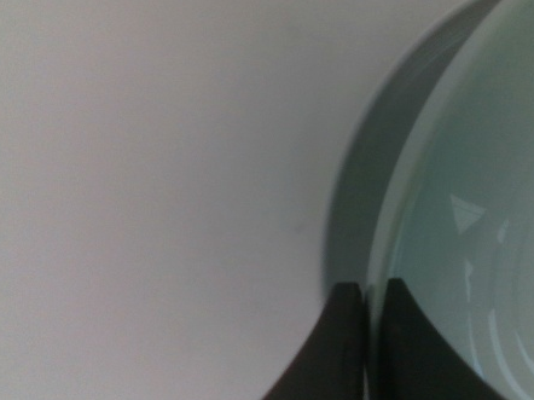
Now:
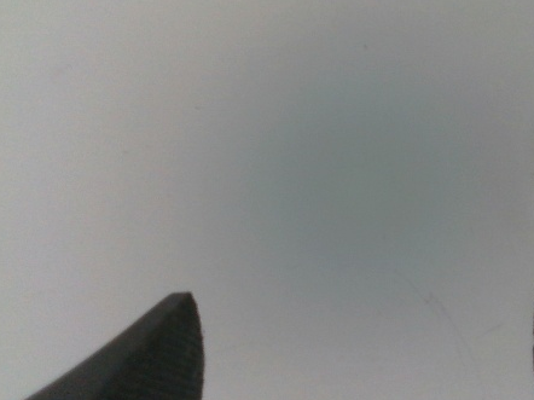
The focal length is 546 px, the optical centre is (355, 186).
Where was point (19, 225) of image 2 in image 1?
out of view
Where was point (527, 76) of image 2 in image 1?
[279, 33]
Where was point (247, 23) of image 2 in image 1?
out of view
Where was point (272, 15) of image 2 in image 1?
out of view
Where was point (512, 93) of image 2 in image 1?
[254, 67]
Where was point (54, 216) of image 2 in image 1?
out of view
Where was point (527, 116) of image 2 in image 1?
[285, 111]
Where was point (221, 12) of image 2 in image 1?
out of view
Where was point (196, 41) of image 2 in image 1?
out of view
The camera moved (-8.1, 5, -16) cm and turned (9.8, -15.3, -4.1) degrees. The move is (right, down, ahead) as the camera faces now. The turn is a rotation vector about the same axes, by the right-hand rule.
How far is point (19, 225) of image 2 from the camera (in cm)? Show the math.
Match in image 1: out of view, so can't triangulate
Estimated depth ≈ 34.0 cm
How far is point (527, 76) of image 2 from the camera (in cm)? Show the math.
Match in image 1: (279, 33)
Lens distortion: small
Without the rotation = (279, 33) rotated by (-9.8, 15.3, 4.1) degrees = (434, 131)
Shift in x = 434 − 527 = -93 px
Pixels from centre = 434 − 355 = 79 px
Depth = (focal length × move right − pixels from centre × move ahead) / shift = (546 × (-8.1) − 79 × (-16)) / (-93) = (-4422.6 − (-1264)) / (-93) = -3158.6 / (-93) = 34.0 cm
